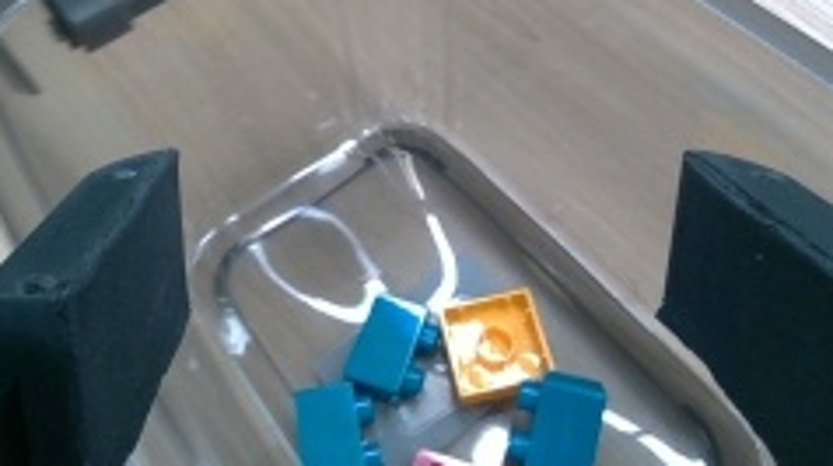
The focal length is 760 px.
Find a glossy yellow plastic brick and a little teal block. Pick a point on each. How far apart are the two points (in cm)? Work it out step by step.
Glossy yellow plastic brick: pixel (498, 355), depth ≈ 25.1 cm
Little teal block: pixel (554, 446), depth ≈ 22.6 cm
Gap across the image ≈ 2.4 cm
Depth gap = 25.1 − 22.6 = 2.5 cm
Straight-line distance = √(gap across the image² + depth gap²) = √(2.4² + 2.5²) = 3.5 cm
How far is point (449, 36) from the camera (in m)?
0.283
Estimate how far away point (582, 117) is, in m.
0.246
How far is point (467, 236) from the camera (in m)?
0.293
